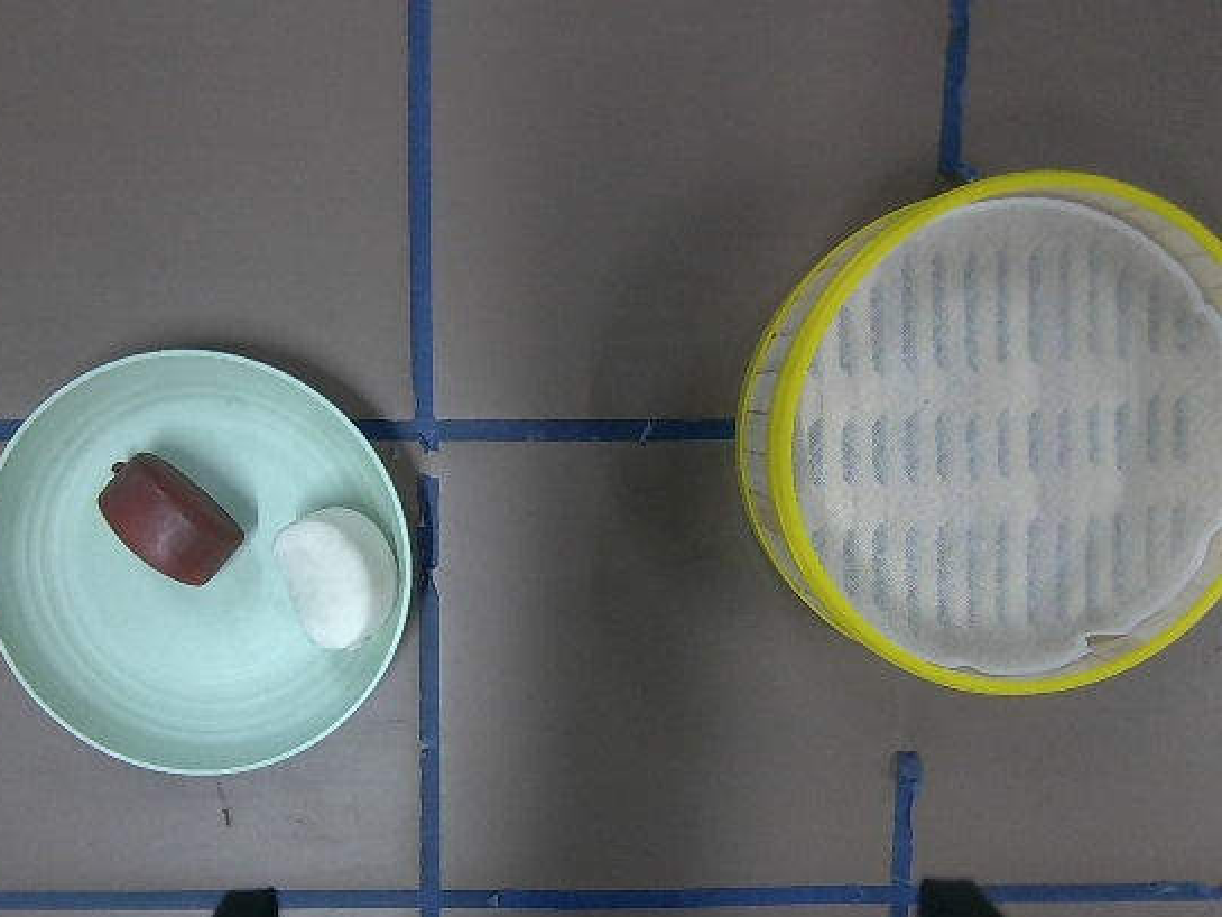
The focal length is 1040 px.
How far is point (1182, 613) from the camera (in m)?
0.452
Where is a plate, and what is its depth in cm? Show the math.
Position in the image: (124, 651)
Opposite edges: (195, 350), (195, 774)
Size in the image = 774 - 350 = 424 px
Real size: about 19.9 cm
Depth = focal length * real size / size in the image = 1040 * 19.9 / 424 = 48.8 cm
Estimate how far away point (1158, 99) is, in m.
0.480
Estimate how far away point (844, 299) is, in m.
0.428
